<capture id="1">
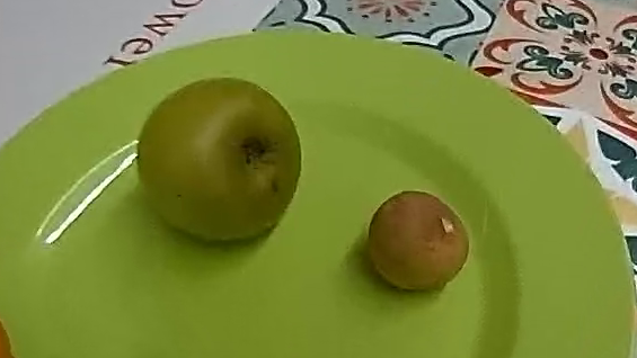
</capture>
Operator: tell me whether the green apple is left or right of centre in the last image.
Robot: left
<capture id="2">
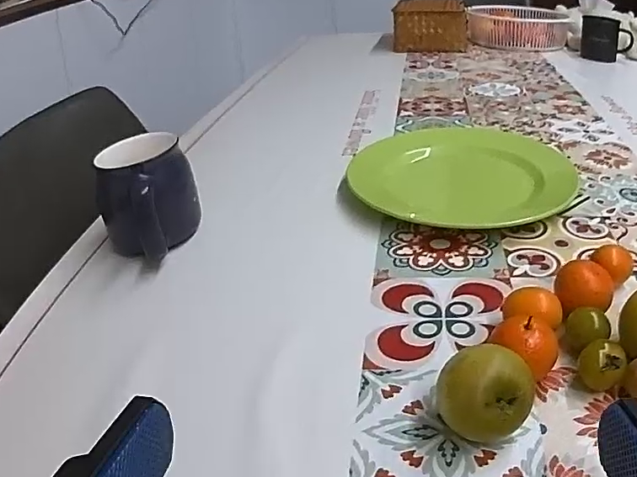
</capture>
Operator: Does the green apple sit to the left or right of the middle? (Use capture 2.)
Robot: right
